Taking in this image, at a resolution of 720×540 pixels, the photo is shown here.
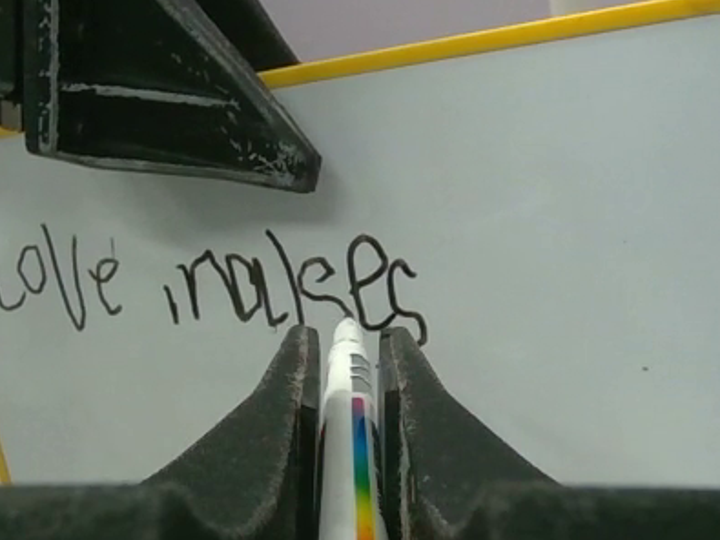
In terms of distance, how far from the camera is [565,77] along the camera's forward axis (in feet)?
0.74

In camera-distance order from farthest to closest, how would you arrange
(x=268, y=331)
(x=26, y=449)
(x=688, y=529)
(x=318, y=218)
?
(x=26, y=449) → (x=268, y=331) → (x=318, y=218) → (x=688, y=529)

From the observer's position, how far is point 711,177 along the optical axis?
215 millimetres

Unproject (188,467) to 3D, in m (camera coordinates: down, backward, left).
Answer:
(0.021, -0.085, 0.018)

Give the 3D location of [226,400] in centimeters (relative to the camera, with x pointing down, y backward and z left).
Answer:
(5.0, -30.6, 5.1)

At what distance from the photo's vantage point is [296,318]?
28.1cm

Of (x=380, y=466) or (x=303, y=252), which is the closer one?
(x=380, y=466)

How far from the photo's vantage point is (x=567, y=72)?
0.737 feet

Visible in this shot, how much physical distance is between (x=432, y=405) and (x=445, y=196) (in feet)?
0.49

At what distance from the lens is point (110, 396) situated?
330 millimetres

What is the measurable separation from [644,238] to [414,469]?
164mm

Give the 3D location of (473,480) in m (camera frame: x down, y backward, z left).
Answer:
(0.021, -0.081, -0.011)

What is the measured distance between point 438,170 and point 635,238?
62mm

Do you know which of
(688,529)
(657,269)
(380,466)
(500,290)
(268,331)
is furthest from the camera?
(268,331)

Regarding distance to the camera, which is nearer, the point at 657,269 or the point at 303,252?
the point at 657,269

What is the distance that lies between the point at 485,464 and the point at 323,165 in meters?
0.19

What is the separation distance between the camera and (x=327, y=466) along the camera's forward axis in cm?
11.0

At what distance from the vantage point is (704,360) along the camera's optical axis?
22.7 centimetres

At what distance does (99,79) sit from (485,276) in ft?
0.43

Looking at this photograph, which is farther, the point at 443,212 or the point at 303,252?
the point at 303,252

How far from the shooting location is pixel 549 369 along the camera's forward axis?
0.809 feet

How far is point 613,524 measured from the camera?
0.03 m

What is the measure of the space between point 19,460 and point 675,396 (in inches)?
11.37
